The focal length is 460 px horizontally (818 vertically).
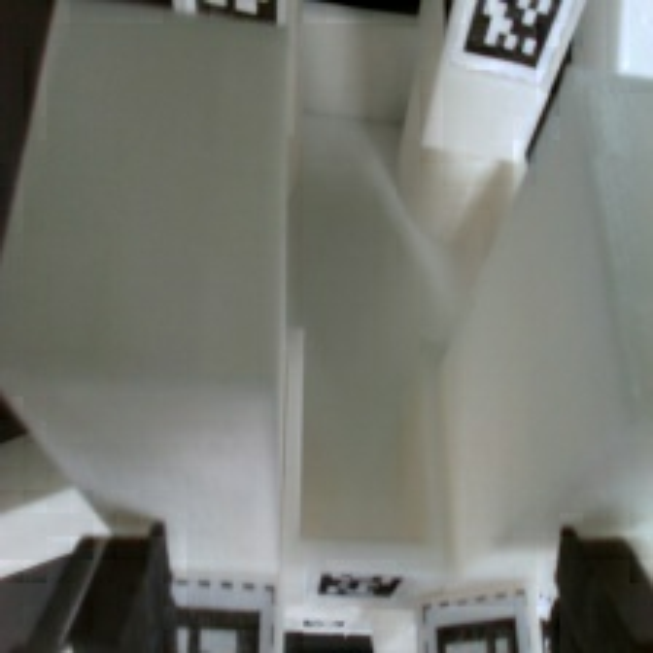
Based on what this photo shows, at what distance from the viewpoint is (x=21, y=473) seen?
193 millimetres

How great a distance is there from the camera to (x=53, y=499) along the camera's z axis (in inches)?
7.29

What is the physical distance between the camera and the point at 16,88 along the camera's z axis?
0.165m

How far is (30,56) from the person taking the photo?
0.162 m

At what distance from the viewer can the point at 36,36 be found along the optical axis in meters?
0.160

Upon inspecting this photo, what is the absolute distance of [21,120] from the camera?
0.170 m

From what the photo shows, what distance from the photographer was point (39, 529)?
0.191 m

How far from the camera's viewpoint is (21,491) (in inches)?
7.41

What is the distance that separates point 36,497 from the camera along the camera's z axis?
0.610ft
